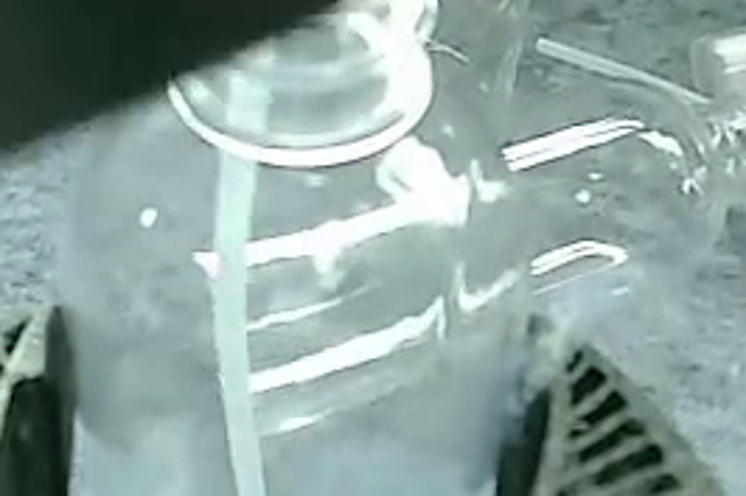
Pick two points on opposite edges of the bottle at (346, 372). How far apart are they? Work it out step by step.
Physical size ≈ 4.1 cm
Edge pixels: (77, 372), (517, 372)
Size in the image = 517 − 77 = 440 px
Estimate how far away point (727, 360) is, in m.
0.231
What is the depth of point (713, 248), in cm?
25.0
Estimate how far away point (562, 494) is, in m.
0.100
